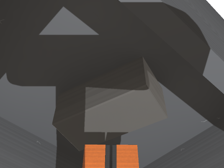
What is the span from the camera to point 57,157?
0.701 feet

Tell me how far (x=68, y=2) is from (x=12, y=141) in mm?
102

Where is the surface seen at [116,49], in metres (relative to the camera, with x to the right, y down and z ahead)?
(0.002, -0.020, 0.165)

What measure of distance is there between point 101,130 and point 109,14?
2.58 inches

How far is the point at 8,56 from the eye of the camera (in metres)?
0.169

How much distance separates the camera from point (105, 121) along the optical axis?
0.164 metres

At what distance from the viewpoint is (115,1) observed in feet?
0.481

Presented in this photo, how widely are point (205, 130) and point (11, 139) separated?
134 mm

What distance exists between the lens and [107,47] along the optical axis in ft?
0.538

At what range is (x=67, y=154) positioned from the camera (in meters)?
0.222

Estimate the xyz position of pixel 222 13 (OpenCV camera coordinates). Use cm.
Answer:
(5.9, -3.7, 15.4)

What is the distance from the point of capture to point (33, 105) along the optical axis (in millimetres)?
193

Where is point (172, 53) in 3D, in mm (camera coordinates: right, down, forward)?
(35, -17, 166)

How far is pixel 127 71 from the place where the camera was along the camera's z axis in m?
0.163

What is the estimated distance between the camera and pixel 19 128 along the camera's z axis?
0.673ft
